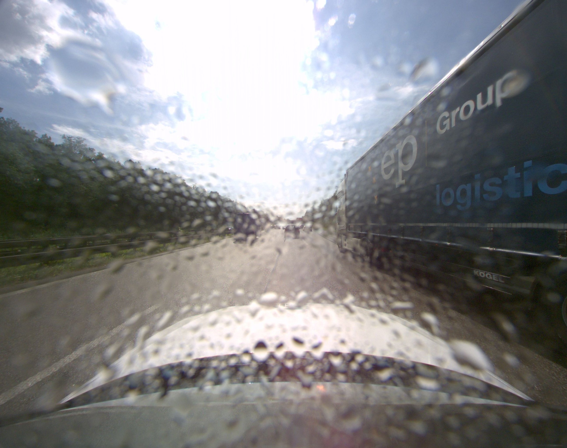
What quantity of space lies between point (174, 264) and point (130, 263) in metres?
2.07

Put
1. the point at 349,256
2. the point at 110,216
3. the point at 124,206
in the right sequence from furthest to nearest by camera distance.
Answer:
1. the point at 124,206
2. the point at 110,216
3. the point at 349,256

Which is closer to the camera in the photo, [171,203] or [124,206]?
[124,206]

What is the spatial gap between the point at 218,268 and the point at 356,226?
18.1 feet

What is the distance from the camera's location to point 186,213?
68.1 metres

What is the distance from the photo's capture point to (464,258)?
3896 millimetres

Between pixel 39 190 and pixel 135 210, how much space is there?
2461 centimetres

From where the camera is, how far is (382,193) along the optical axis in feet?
20.1

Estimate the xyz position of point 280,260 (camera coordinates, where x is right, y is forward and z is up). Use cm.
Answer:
(-29, 868, -154)

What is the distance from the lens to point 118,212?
5001 centimetres

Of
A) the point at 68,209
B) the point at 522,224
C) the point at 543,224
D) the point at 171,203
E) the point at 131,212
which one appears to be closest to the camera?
the point at 543,224

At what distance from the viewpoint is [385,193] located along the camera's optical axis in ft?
19.1

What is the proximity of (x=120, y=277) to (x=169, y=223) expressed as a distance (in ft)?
209

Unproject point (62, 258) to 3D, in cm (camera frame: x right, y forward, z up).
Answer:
(-783, 739, -122)

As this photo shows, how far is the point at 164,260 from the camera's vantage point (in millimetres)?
9151

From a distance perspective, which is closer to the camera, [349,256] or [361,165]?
[361,165]

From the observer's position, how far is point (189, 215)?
70722mm

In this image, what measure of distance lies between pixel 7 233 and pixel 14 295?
34073mm

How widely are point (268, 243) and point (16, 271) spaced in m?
12.5

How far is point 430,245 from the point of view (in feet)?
16.0

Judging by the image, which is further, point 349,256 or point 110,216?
point 110,216

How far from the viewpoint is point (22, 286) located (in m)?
5.70

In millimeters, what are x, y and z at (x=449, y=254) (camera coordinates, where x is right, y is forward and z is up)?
(3282, 4303, -630)
